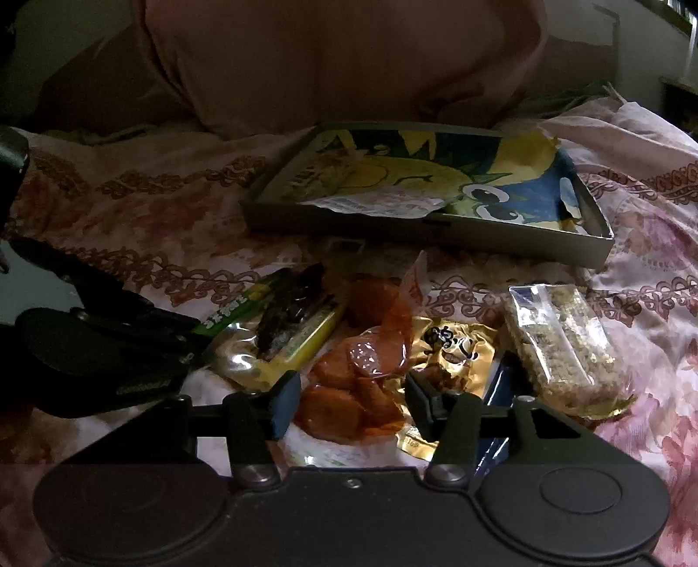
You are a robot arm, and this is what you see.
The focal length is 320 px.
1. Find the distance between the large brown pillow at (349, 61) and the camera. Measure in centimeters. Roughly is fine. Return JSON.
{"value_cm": 52}
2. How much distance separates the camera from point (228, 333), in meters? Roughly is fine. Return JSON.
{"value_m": 0.20}
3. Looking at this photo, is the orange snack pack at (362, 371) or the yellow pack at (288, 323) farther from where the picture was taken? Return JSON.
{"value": "yellow pack"}
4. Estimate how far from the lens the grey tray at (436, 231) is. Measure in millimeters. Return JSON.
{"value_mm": 255}
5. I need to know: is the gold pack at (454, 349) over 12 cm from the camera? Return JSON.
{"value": true}
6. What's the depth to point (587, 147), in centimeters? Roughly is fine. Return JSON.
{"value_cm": 35}
